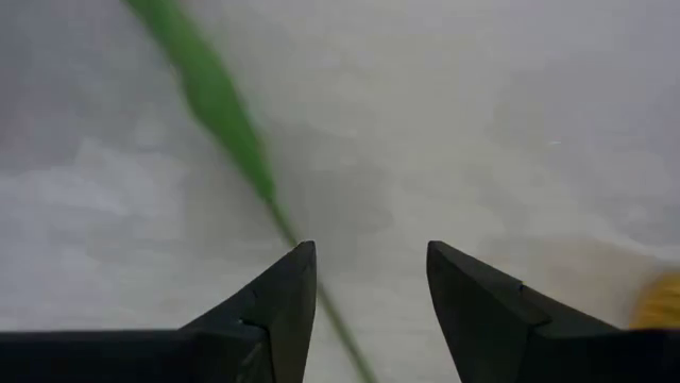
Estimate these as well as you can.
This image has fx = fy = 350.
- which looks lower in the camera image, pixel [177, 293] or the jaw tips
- pixel [177, 293]
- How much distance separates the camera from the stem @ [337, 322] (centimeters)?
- ~18.9 cm
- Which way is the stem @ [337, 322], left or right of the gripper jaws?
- left
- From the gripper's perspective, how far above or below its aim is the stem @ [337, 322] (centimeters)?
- 7.5 cm down
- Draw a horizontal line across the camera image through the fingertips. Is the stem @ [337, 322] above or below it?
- below
